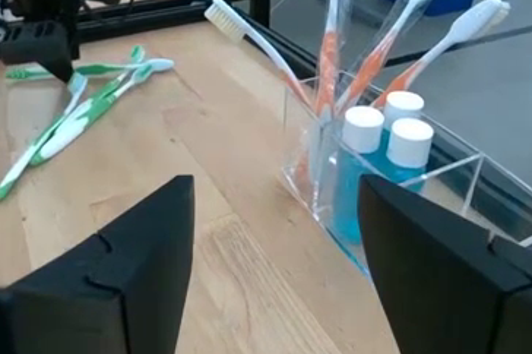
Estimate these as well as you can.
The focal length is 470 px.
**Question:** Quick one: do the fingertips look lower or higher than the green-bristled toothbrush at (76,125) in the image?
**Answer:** lower

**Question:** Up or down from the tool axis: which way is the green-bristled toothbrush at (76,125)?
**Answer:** down

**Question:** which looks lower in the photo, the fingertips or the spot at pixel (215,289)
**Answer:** the spot at pixel (215,289)

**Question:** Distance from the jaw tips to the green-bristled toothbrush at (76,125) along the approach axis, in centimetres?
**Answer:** 31.3 cm

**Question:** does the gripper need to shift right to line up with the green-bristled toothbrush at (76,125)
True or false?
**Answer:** false

